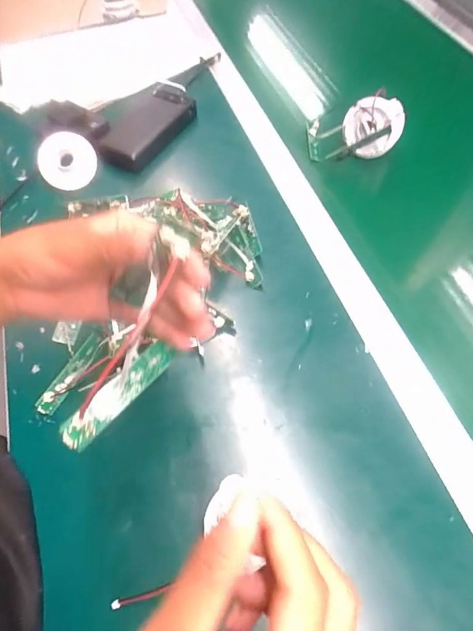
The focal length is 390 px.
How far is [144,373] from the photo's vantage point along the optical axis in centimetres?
25.2

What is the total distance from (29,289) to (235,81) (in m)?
0.498

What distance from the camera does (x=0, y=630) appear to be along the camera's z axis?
23.9 cm

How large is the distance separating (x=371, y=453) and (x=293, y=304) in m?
0.161

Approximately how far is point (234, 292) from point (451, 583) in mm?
308

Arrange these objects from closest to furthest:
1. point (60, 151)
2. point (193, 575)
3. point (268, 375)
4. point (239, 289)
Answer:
point (193, 575), point (268, 375), point (239, 289), point (60, 151)

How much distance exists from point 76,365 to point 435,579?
13.71 inches

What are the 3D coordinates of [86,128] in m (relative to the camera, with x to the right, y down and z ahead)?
(-0.201, -0.250, 0.521)

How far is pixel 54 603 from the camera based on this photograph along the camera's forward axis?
283 mm

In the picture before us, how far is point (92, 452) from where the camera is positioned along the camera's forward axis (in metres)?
0.346

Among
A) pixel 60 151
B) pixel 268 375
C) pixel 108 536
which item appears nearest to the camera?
pixel 108 536

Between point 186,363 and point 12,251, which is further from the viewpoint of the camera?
point 186,363

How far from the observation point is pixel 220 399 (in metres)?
0.364

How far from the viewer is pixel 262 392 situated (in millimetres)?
368

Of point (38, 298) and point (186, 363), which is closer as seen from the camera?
point (38, 298)

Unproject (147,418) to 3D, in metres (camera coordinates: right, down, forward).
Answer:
(-0.082, 0.095, 0.357)

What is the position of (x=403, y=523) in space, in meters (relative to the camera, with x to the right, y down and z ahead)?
(0.133, 0.166, 0.311)

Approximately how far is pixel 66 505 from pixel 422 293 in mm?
1028

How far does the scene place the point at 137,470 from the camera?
33.7 centimetres

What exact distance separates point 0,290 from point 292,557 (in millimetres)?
225

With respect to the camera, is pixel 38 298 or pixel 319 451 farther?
pixel 319 451

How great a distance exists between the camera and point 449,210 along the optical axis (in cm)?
89.6

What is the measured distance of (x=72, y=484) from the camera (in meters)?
0.332
